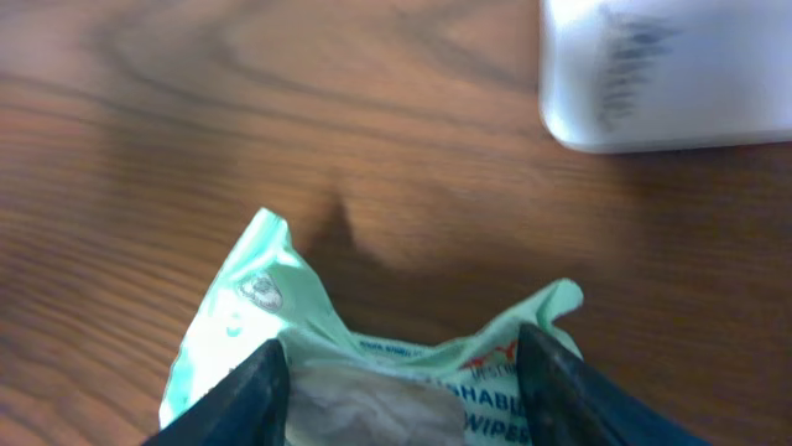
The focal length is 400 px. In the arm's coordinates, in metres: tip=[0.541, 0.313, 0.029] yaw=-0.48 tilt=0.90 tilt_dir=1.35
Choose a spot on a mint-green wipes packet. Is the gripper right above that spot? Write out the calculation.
Mint-green wipes packet: at (370, 364)
Going straight down, the gripper lands at: (391, 368)
Error right in the picture ≈ -0.005 m
Error up in the picture ≈ 0.001 m
Picture right, in the arm's axes = (cos(yaw), sin(yaw)) = (cos(-0.48), sin(-0.48)) = (0.887, -0.462)
Picture up, in the arm's axes = (-sin(yaw), cos(yaw)) = (0.462, 0.887)
Move = error right × picture right + error up × picture up = -0.005 × (0.887, -0.462) + 0.001 × (0.462, 0.887) = (-0.004, 0.003) m
New position = tip + move = (0.541, 0.313) + (-0.004, 0.003) = (0.537, 0.316) m
Length of the move = √((-0.004)² + 0.003²) = 0.005 m
Lined up (within 0.02 m)? 0.005 < 0.02, so yes
